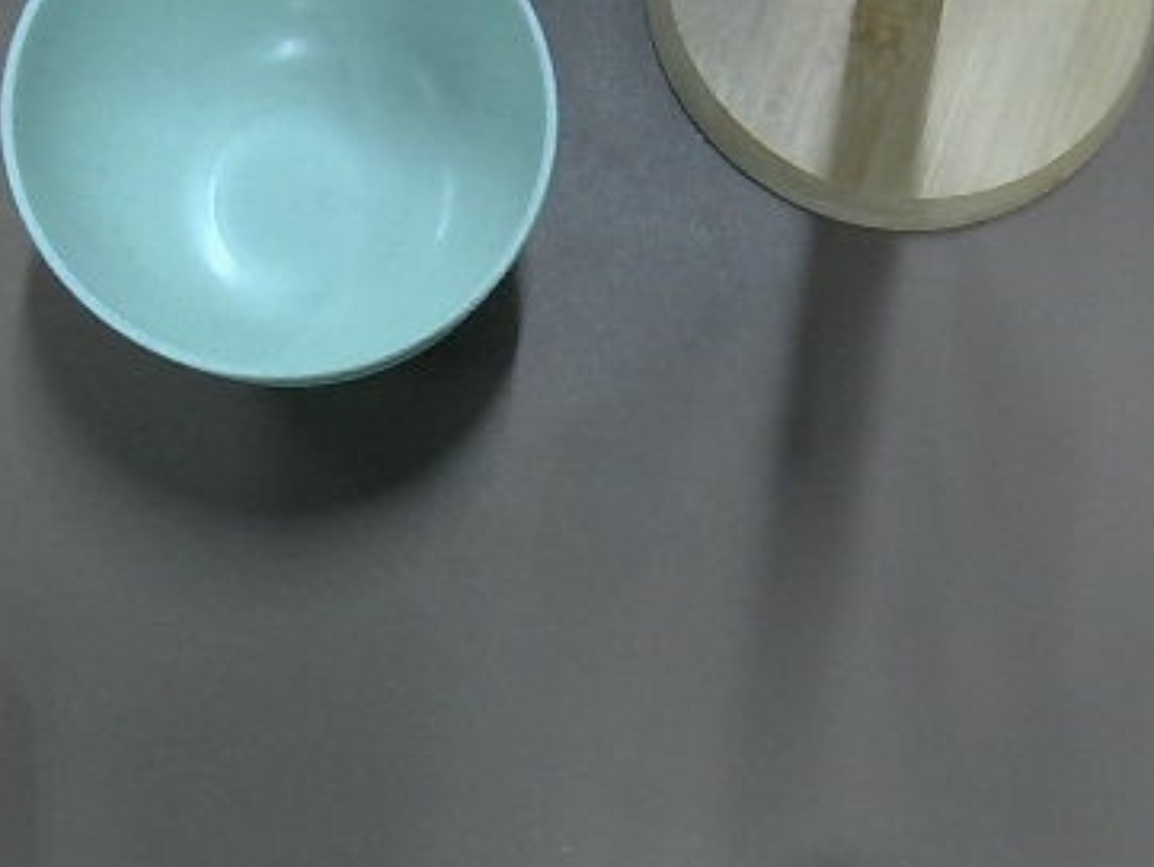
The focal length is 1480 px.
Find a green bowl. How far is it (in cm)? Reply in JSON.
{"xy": [279, 110], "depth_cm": 40.9}
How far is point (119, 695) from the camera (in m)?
0.395
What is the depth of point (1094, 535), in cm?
41.5
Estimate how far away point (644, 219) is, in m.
0.419
